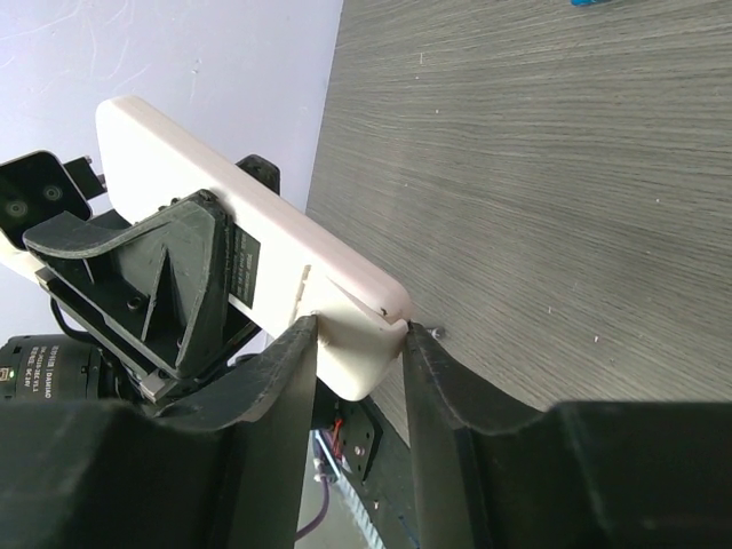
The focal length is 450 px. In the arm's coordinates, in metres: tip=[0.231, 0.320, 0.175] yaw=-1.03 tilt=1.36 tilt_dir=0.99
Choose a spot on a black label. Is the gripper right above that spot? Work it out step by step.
Black label: pixel (247, 246)
Where the gripper would land: (359, 328)
Offset right in the image ≈ -0.005 m
Offset up in the image ≈ 0.024 m
Image right, in the arm's axes = (cos(yaw), sin(yaw)) = (cos(-1.03), sin(-1.03)) = (0.515, -0.857)
Image up, in the arm's axes = (-sin(yaw), cos(yaw)) = (0.857, 0.515)
Move = offset right * image right + offset up * image up = -0.005 * (0.515, -0.857) + 0.024 * (0.857, 0.515) = (0.018, 0.017) m
Target = tip + move = (0.231, 0.320) + (0.018, 0.017) = (0.249, 0.337) m
Distance to move = sqrt(0.018^2 + 0.017^2) = 0.025 m
Lined up (within 0.02 m)? 0.025 >= 0.02, so no
